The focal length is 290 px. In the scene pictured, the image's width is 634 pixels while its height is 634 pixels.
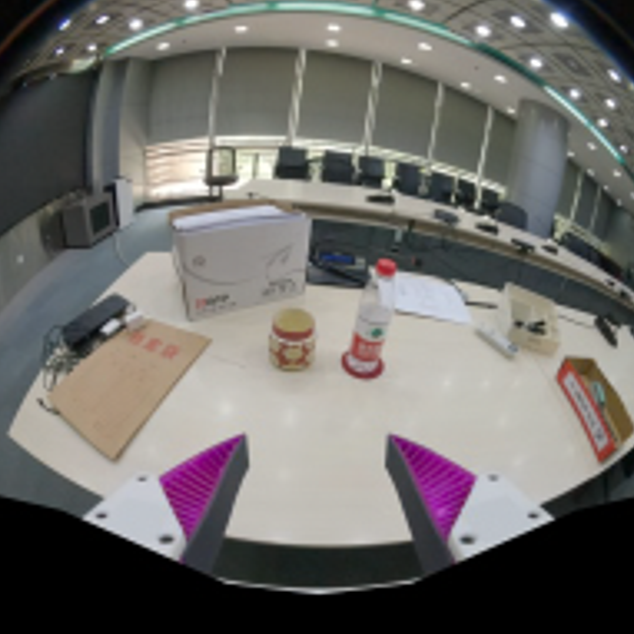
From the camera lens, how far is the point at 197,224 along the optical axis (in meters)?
0.611

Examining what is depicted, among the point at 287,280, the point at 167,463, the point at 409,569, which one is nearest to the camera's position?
the point at 167,463

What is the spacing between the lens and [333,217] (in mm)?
1890

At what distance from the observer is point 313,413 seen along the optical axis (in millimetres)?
478

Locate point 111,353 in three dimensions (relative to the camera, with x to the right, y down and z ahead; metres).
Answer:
(-0.451, 0.074, 0.513)

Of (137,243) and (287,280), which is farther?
(137,243)

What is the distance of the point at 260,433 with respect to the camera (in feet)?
1.412

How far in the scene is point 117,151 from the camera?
117.08 inches

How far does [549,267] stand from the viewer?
6.322 feet

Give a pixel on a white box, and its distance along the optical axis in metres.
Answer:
(240, 257), 0.618 metres

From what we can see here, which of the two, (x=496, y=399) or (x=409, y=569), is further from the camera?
(x=409, y=569)

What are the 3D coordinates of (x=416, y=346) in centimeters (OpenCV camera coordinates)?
(23.6, 6.9, 65.8)

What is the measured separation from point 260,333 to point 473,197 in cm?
606.0

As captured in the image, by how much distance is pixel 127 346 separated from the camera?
540 mm

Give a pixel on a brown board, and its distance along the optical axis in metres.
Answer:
[131, 376], 0.475 metres

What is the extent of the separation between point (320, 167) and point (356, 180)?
67.7 centimetres

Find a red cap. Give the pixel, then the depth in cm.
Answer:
[386,267], 45.3 cm

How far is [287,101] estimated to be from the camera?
3.909 metres

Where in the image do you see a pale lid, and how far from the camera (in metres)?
[293,336], 0.510 metres

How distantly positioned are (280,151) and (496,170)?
473.9 cm

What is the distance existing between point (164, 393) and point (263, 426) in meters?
0.195
